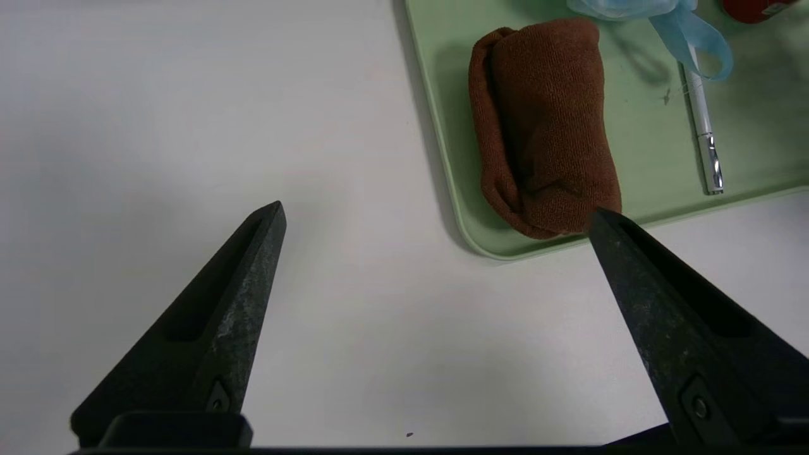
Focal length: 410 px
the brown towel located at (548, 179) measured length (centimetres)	12.2
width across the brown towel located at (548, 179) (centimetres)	7.2
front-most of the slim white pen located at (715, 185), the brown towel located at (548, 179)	brown towel
